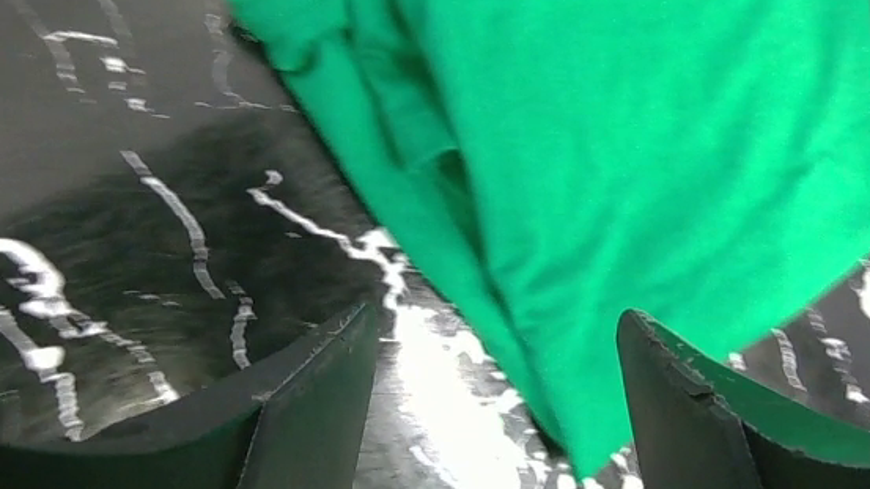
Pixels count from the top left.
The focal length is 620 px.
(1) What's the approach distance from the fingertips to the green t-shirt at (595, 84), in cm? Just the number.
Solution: 11.4
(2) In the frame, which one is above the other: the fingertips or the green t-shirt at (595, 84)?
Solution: the green t-shirt at (595, 84)
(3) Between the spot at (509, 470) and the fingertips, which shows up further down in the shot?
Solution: the spot at (509, 470)
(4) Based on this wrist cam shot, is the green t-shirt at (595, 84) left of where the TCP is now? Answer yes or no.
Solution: no
